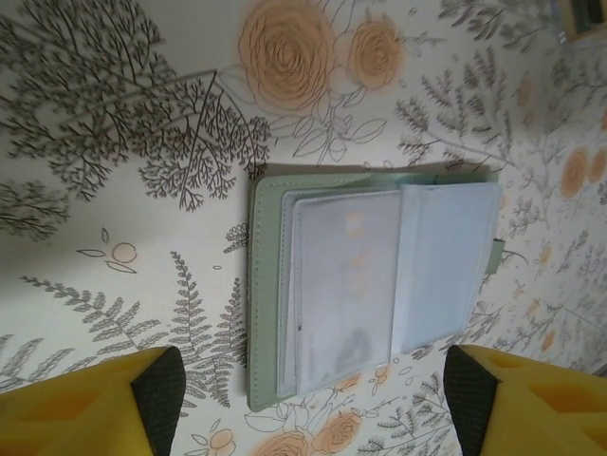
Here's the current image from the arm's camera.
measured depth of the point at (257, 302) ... 16 cm
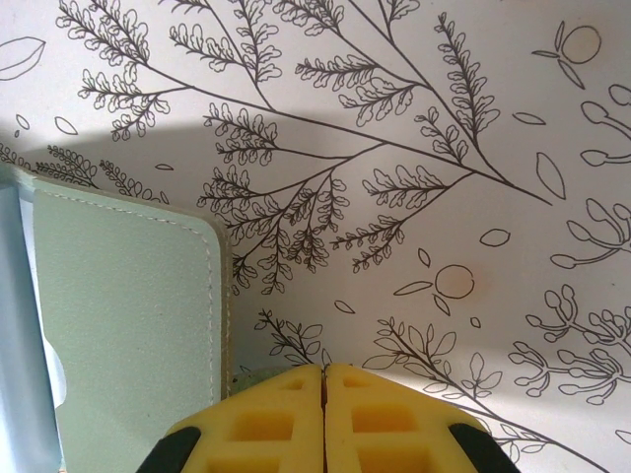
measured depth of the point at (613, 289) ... 9 cm
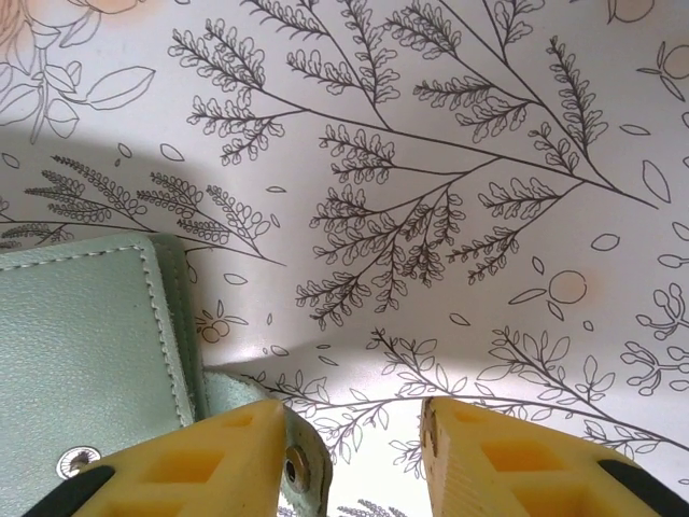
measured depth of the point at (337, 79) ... 10 cm
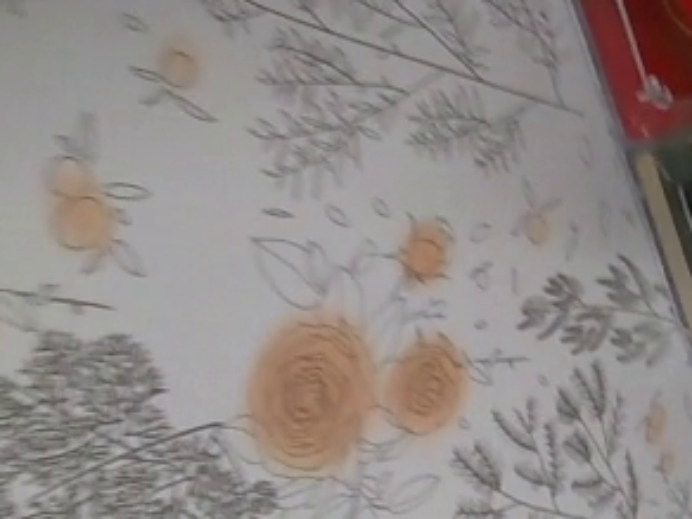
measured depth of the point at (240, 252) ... 22 cm
